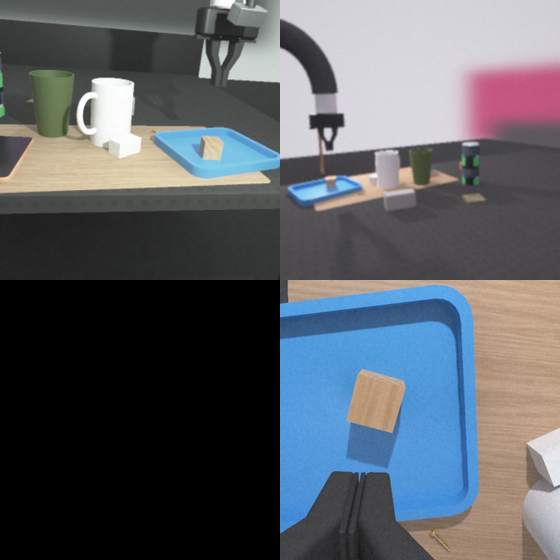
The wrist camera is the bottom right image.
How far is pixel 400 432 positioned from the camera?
0.742 ft

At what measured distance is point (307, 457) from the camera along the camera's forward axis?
0.737 ft

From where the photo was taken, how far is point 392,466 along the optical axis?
0.764 feet

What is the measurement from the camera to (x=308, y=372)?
0.682ft

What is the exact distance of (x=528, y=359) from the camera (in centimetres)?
22.3

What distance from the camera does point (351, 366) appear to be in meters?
0.21

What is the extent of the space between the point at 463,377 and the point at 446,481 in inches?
3.38

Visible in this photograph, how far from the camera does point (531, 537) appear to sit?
0.871 feet

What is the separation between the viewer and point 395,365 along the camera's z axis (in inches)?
8.36

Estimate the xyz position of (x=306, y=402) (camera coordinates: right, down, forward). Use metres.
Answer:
(-0.083, -0.013, 0.213)

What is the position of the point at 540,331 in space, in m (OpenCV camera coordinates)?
(0.084, -0.062, 0.218)

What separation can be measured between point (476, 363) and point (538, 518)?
125mm

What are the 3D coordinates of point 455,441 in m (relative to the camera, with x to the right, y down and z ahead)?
(0.027, 0.016, 0.232)

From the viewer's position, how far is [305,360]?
0.21m
